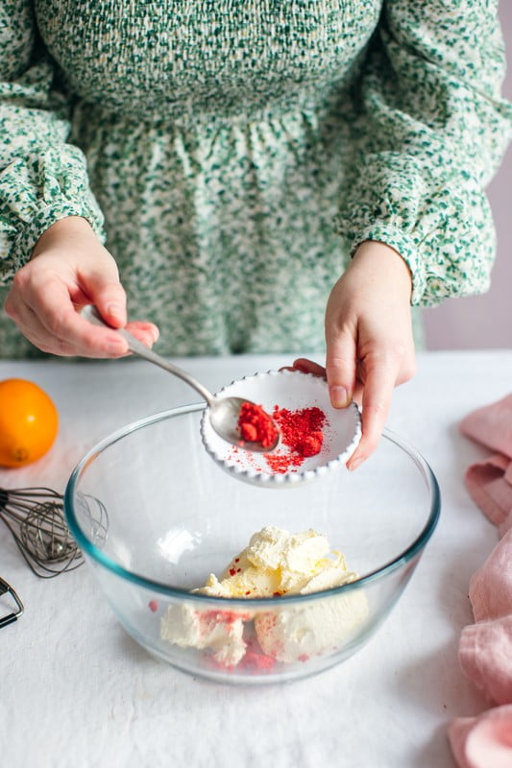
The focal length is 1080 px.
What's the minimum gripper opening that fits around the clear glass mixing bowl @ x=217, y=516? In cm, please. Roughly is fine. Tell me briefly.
My estimate is 21 cm.
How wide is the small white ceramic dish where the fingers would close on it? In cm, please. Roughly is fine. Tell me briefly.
roughly 9 cm
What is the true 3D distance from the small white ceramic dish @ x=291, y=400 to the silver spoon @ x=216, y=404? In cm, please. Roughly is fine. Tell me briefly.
Close to 6 cm.
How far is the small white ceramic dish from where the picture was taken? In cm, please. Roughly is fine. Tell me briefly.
About 67 cm from the camera.
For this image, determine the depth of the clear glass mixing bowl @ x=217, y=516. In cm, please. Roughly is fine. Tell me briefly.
Looks like 70 cm.
